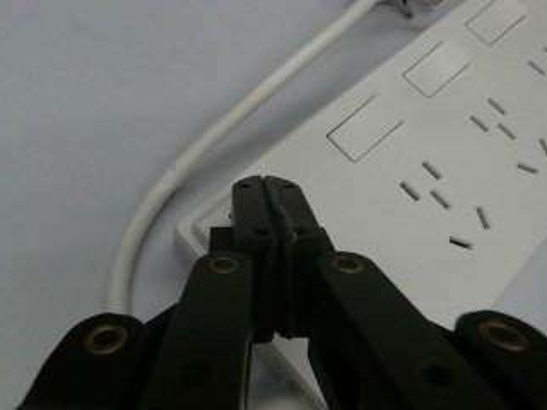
### Pixel (286, 43) or pixel (474, 127), farther from camera?
pixel (286, 43)

### Pixel (411, 64) or pixel (144, 294), farther from camera?
pixel (411, 64)

### Pixel (395, 380) or the power strip at (465, 154), farther from camera?
power strip at (465, 154)

### Tell me the distance between pixel (144, 294) and pixel (185, 144). Use cm. Number only.
6.1

